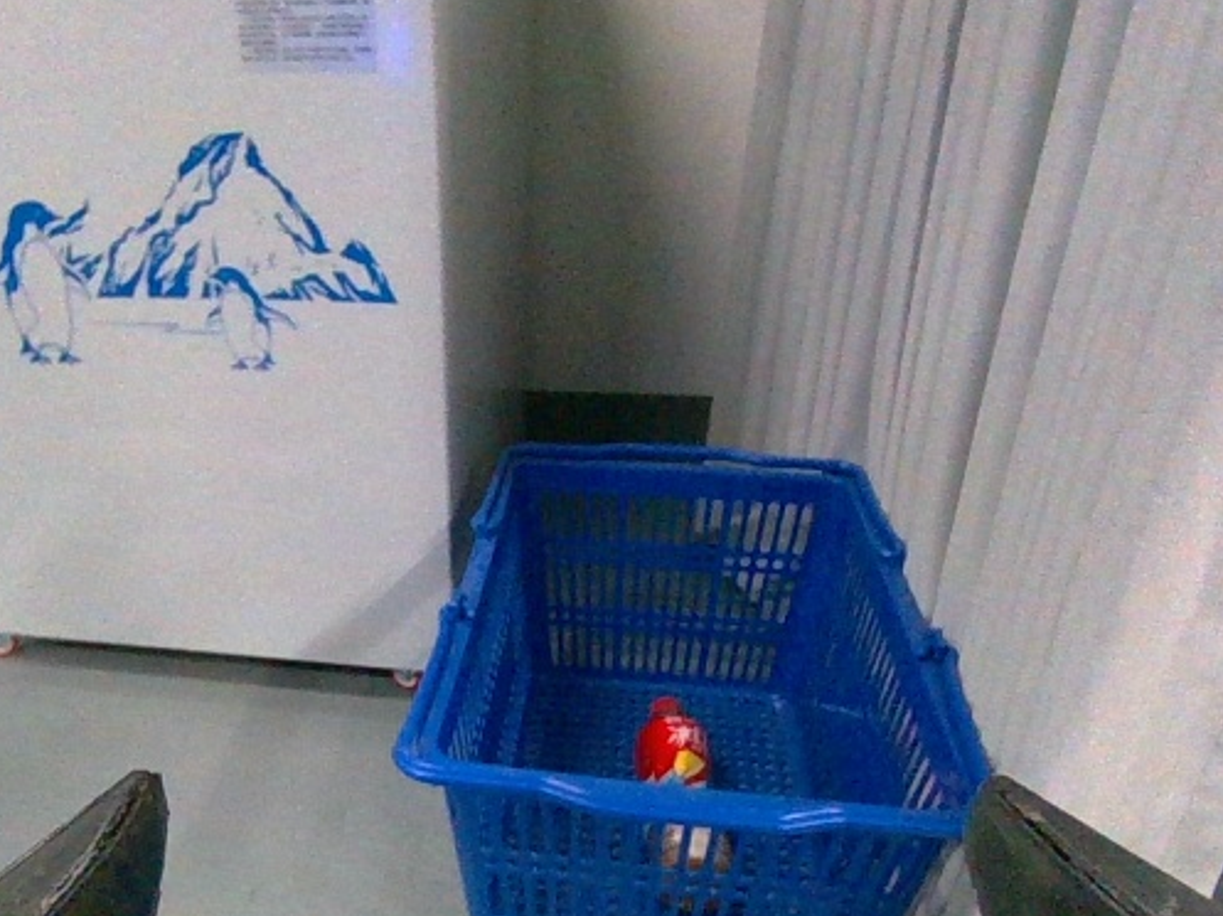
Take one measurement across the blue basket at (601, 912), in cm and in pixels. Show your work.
Actual size: about 32.4 cm
Opposite edges: (422, 691), (988, 769)
Size in the image = sqrt((988 - 422)^2 + (769 - 691)^2) = 571 px
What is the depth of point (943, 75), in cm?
63.2
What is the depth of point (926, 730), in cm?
58.8
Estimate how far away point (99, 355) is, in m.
0.78
